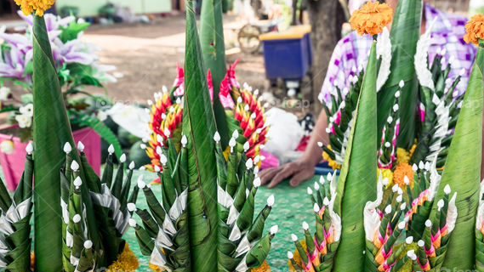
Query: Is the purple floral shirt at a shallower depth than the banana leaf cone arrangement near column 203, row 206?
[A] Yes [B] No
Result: B
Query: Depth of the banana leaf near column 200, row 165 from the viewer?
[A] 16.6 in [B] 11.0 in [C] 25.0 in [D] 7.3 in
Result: C
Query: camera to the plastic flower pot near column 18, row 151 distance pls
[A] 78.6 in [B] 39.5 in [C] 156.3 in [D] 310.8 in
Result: B
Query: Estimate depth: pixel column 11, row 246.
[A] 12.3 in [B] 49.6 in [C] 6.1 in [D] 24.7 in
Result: D
